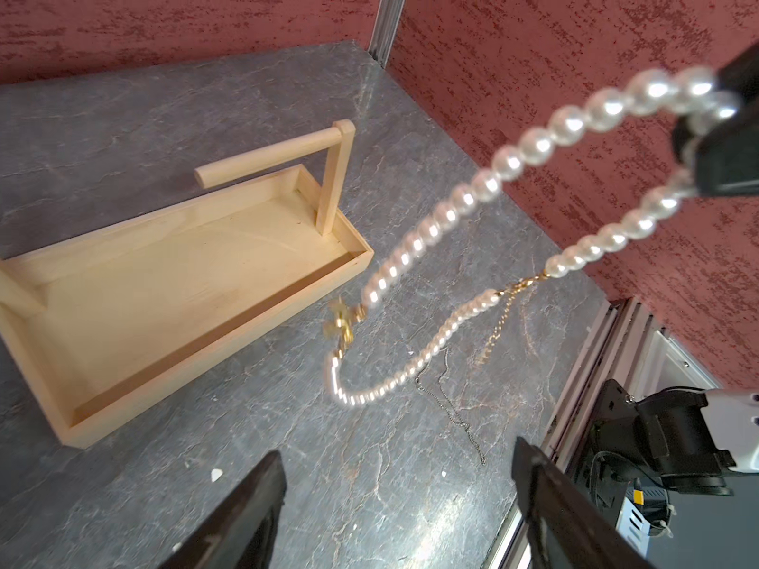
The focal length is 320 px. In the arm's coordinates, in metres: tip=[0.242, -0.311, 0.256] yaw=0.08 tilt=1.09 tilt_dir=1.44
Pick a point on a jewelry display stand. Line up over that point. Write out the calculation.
Jewelry display stand: at (173, 295)
Going straight down, the gripper lands at: (304, 492)
Offset right in the picture: about -0.153 m
Offset up in the picture: about 0.157 m
Picture right, in the arm's axes = (cos(yaw), sin(yaw)) = (cos(0.08), sin(0.08)) = (0.997, 0.080)
Picture up, in the arm's axes = (-sin(yaw), cos(yaw)) = (-0.080, 0.997)
Move = offset right * picture right + offset up * picture up = -0.153 * (0.997, 0.080) + 0.157 * (-0.080, 0.997) = (-0.165, 0.144) m
Target = tip + move = (0.242, -0.311) + (-0.165, 0.144) = (0.077, -0.167) m
Length of the move = sqrt((-0.165)^2 + 0.144^2) = 0.219 m
Lined up before the move (within 0.02 m)? 0.219 >= 0.02, so no
